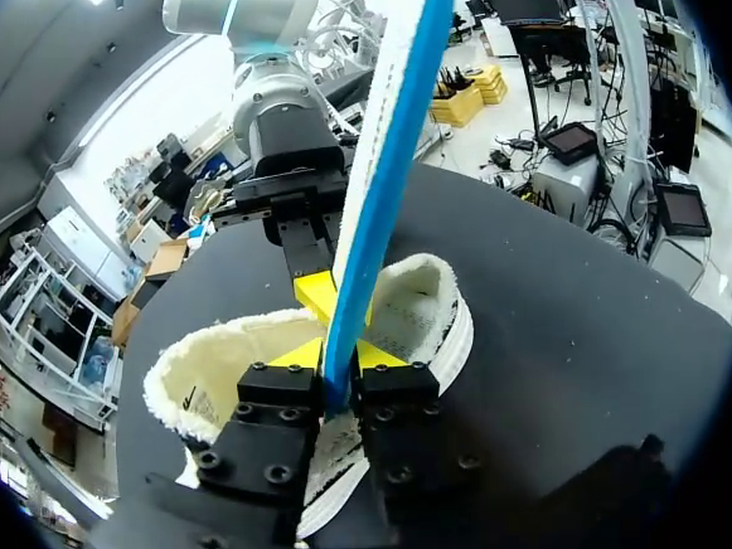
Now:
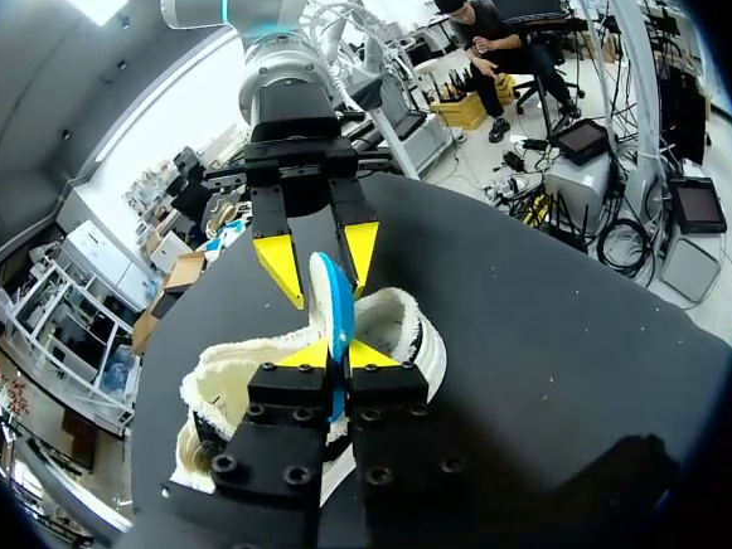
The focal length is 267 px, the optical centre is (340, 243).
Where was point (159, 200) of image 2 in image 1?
[140, 188]
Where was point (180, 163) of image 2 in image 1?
[164, 149]
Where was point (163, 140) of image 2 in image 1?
[147, 126]
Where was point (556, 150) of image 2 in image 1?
[544, 150]
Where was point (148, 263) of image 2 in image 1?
[127, 252]
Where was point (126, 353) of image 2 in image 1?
[105, 344]
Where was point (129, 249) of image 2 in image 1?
[109, 238]
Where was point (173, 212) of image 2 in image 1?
[154, 199]
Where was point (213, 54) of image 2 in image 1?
[203, 40]
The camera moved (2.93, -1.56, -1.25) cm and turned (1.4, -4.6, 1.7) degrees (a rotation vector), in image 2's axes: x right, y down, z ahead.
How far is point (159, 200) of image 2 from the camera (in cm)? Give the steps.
Same point in image 1: (140, 188)
Lens distortion: too large to triangulate
Depth by eye ≈ 380.6 cm
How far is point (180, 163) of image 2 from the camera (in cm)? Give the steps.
Same point in image 1: (164, 149)
Lens distortion: too large to triangulate
Depth by eye ≈ 352.7 cm
